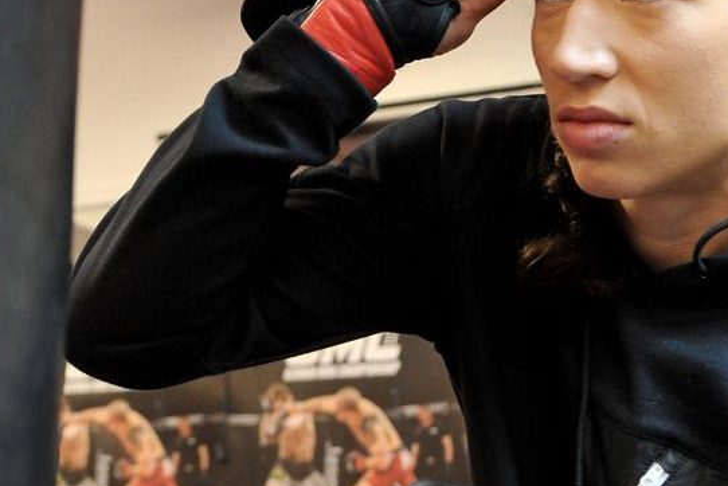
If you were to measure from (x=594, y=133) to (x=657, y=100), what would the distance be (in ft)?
0.14

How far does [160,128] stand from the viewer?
14.2 feet

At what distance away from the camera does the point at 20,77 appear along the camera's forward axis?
0.58 meters

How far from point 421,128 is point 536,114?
9 cm

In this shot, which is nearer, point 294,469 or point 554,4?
point 554,4

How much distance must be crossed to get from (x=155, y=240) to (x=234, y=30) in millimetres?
3317

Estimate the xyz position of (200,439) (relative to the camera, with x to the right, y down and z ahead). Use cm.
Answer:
(-45, 55, 416)

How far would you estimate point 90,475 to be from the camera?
14.1ft

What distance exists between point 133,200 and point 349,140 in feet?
8.78

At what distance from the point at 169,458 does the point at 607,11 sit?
3.40m

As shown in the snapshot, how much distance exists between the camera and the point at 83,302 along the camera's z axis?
106 centimetres

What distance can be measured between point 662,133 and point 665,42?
0.06 meters

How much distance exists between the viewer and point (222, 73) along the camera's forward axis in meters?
4.20

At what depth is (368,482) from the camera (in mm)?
3841

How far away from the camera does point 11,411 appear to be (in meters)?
0.56

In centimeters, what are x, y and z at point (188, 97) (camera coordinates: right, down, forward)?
(-50, -42, 431)

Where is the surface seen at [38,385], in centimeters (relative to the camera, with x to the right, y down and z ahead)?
(-13, 6, 58)

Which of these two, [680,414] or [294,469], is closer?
[680,414]

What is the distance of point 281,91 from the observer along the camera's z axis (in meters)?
0.99

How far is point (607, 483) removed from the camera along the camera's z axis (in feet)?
3.32
